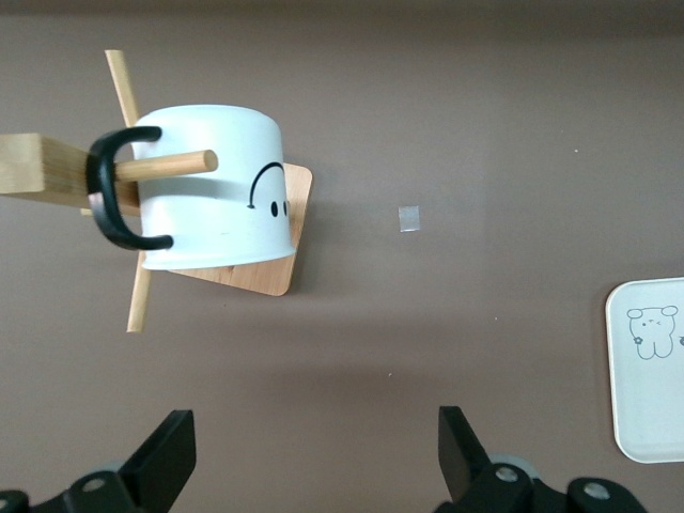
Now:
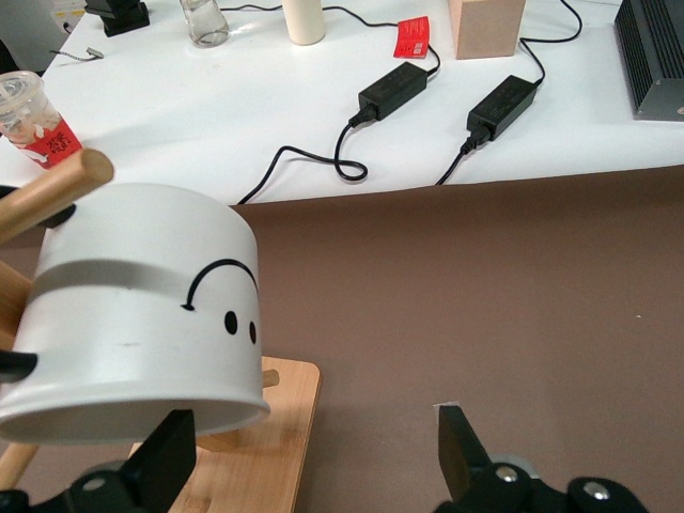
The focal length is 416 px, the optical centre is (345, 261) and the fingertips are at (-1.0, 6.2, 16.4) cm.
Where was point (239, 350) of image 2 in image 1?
[280, 225]
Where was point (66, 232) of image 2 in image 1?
[160, 150]
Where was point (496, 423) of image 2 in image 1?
[440, 224]
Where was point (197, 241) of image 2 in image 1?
[248, 156]
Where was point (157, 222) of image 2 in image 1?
[222, 146]
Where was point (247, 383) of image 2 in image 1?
[285, 242]
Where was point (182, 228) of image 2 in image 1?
[238, 148]
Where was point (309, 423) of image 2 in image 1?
[303, 215]
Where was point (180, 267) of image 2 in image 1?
[242, 180]
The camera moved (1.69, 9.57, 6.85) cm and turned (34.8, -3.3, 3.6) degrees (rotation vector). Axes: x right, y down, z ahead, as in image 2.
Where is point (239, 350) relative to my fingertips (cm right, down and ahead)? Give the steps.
In image 1: (280, 225)
Lens distortion: small
Without the rotation = (280, 225) rotated by (-34.8, 3.3, -3.6) degrees = (304, 503)
Disparity in y = 503 - 350 = 153 px
Pixels from centre = 503 - 261 = 242 px
Depth = (focal length * move down - pixels from centre * move ahead) / disparity = (416 * 9.57 - 242 * 6.85) / 153 = (3981.12 - 1657.7) / 153 = 2323.42 / 153 = 15.2 cm
Right of the camera = (x - centre x) * depth / focal length = (239 - 345) * 15.2 / 416 = -3.9 cm
Down from the camera = (y - centre y) * depth / focal length = (350 - 261) * 15.2 / 416 = 3.3 cm
Offset = (right, down, depth) - fingertips = (-3.9, 3.3, 15.2) - (-1.0, 6.2, 16.4) = (-2.9, -2.9, -1.2) cm
Is that point where the fingertips would close? no
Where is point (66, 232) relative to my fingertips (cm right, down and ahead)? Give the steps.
In image 1: (160, 150)
Lens distortion: small
Without the rotation = (160, 150) rotated by (-34.8, 3.3, -3.6) degrees = (184, 422)
Disparity in y = 422 - 232 = 190 px
Pixels from centre = 422 - 261 = 161 px
Depth = (focal length * move down - pixels from centre * move ahead) / disparity = (416 * 9.57 - 161 * 6.85) / 190 = (3981.12 - 1102.85) / 190 = 2878.27 / 190 = 15.1 cm
Right of the camera = (x - centre x) * depth / focal length = (66 - 345) * 15.1 / 416 = -10.1 cm
Down from the camera = (y - centre y) * depth / focal length = (232 - 261) * 15.1 / 416 = -1.1 cm
Offset = (right, down, depth) - fingertips = (-10.1, -1.1, 15.1) - (-1.0, 6.2, 16.4) = (-9.1, -7.3, -1.3) cm
Is that point where the fingertips would close? no
